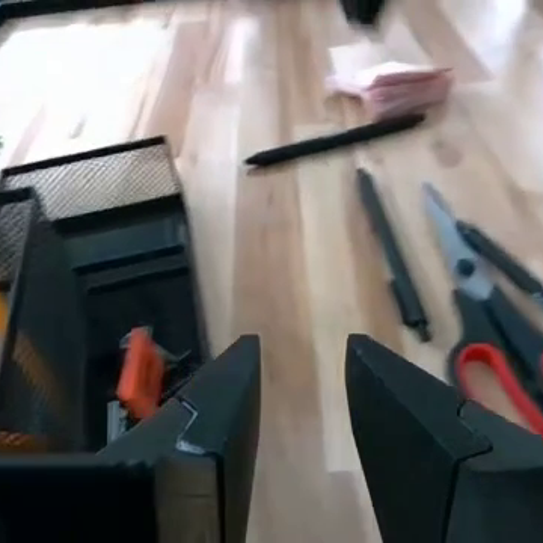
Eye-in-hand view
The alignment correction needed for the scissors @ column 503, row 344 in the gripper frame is 10.3 centimetres right and 5.6 centimetres down.
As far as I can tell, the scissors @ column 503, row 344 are 23.5 centimetres from the camera.
